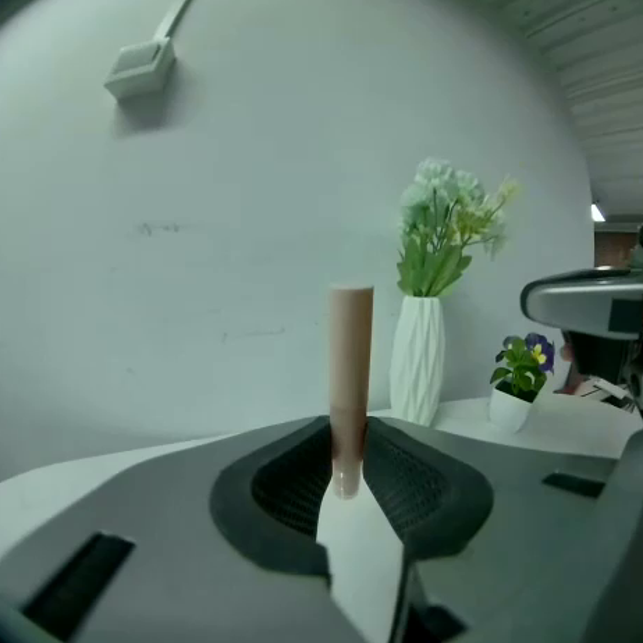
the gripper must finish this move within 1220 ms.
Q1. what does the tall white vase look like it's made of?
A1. it looks like it's made of white ceramic or something similar.

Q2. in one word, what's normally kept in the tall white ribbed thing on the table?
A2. flowers

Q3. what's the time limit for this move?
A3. the move has to be done within 1220 ms.

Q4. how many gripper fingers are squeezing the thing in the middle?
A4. two fingers

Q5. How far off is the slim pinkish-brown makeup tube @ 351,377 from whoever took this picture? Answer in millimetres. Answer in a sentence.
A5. The estimated depth of the slim pinkish-brown makeup tube @ 351,377 from the camera is 87 mm.

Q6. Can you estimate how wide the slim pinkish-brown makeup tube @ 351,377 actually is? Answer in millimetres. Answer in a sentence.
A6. Measured across, the slim pinkish-brown makeup tube @ 351,377 comes to 17 mm.

